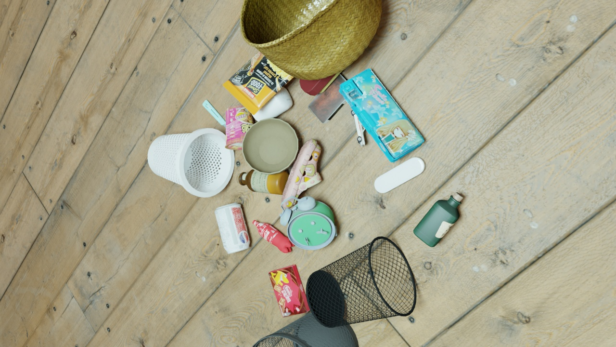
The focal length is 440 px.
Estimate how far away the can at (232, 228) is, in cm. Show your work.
Edges: (227, 204), (239, 251)
Physical span ≈ 14.1 cm
Span in pixels = √((239 - 227)² + (251 - 204)²) = 49 px
Distance = focal length × physical span / span in pixels = 440 × 14.1 / 49 = 126.6 cm
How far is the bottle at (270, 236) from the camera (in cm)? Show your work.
Edges: (252, 221), (291, 250)
Physical span ≈ 13.7 cm
Span in pixels = √((291 - 252)² + (250 - 221)²) = 49 px
Distance = focal length × physical span / span in pixels = 440 × 13.7 / 49 = 123.0 cm
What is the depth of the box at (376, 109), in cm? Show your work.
Edges: (351, 77), (408, 152)
Physical span ≈ 22.4 cm
Span in pixels = √((408 - 351)² + (152 - 77)²) = 94 px
Distance = focal length × physical span / span in pixels = 440 × 22.4 / 94 = 104.9 cm
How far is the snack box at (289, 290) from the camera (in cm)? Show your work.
Edges: (282, 268), (296, 314)
Physical span ≈ 13.6 cm
Span in pixels = √((296 - 282)² + (314 - 268)²) = 48 px
Distance = focal length × physical span / span in pixels = 440 × 13.6 / 48 = 124.7 cm
